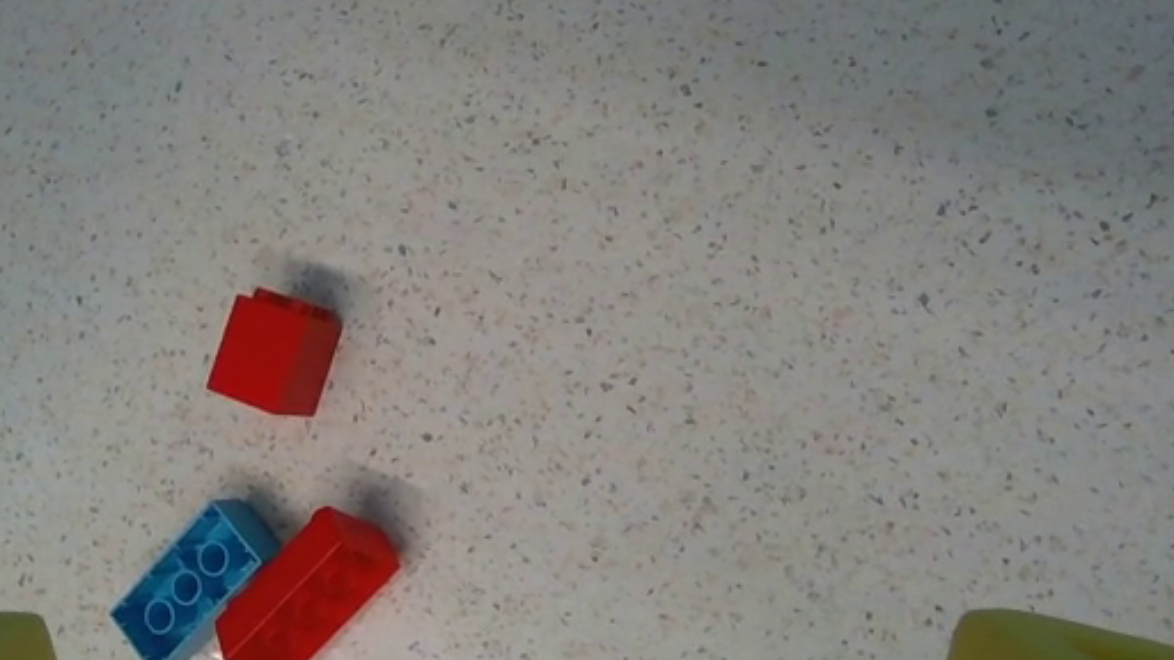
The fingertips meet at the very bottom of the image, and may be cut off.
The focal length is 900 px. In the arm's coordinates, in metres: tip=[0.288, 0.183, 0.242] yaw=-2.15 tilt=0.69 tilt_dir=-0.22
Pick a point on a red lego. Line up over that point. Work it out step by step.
Red lego: at (335, 564)
Going straight down, the gripper lands at: (681, 534)
Error right in the picture: about -0.118 m
Error up in the picture: about -0.009 m
Picture right, in the arm's axes = (cos(yaw), sin(yaw)) = (cos(-2.15), sin(-2.15)) = (-0.547, -0.837)
Picture up, in the arm's axes = (-sin(yaw), cos(yaw)) = (0.837, -0.547)
Move = error right * picture right + error up * picture up = -0.118 * (-0.547, -0.837) + (-0.009) * (0.837, -0.547) = (0.057, 0.104) m
Target = tip + move = (0.288, 0.183) + (0.057, 0.104) = (0.345, 0.287) m
Distance to move = sqrt(0.057^2 + 0.104^2) = 0.119 m
Lined up already (within 0.02 m)? 0.119 >= 0.02, so no
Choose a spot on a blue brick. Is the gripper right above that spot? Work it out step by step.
Blue brick: at (173, 606)
Going straight down, the gripper lands at: (681, 534)
Error right in the picture: about -0.191 m
Error up in the picture: about -0.027 m
Picture right, in the arm's axes = (cos(yaw), sin(yaw)) = (cos(-2.15), sin(-2.15)) = (-0.547, -0.837)
Picture up, in the arm's axes = (-sin(yaw), cos(yaw)) = (0.837, -0.547)
Move = error right * picture right + error up * picture up = -0.191 * (-0.547, -0.837) + (-0.027) * (0.837, -0.547) = (0.082, 0.175) m
Target = tip + move = (0.288, 0.183) + (0.082, 0.175) = (0.370, 0.358) m
Distance to move = sqrt(0.082^2 + 0.175^2) = 0.193 m
Lined up (within 0.02 m)? 0.193 >= 0.02, so no
